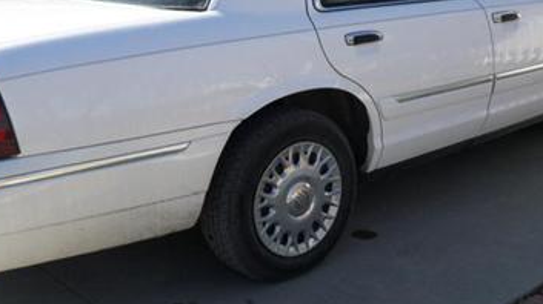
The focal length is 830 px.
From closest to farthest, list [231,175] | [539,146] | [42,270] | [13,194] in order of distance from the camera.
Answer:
[13,194] → [231,175] → [42,270] → [539,146]

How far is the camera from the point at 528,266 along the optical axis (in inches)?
143

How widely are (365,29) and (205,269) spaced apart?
1.32 m

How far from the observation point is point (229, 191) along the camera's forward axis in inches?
132

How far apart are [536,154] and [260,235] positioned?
244 cm

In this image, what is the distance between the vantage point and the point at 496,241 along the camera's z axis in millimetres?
3921

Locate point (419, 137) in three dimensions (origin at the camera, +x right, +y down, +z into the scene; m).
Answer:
(0.72, -0.07, 4.01)

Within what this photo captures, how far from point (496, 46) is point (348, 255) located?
135 cm

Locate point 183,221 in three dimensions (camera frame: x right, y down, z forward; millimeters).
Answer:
(-341, 272, 3285)

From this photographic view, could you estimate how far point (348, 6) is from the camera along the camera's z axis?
144 inches

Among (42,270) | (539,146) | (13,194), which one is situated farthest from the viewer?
(539,146)

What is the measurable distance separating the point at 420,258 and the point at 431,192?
89 centimetres

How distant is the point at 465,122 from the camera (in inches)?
166

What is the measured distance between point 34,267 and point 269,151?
53.4 inches

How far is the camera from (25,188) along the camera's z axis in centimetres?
284

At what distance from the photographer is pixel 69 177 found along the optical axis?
291 centimetres

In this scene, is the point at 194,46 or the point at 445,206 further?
the point at 445,206

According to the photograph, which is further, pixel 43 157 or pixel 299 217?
pixel 299 217

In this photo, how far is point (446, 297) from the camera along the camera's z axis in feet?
11.2

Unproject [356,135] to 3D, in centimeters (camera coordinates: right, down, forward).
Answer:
(40, -8, 389)

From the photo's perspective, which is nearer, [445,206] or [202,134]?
[202,134]

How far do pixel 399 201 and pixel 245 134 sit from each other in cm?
146

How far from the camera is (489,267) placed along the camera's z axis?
3650 mm
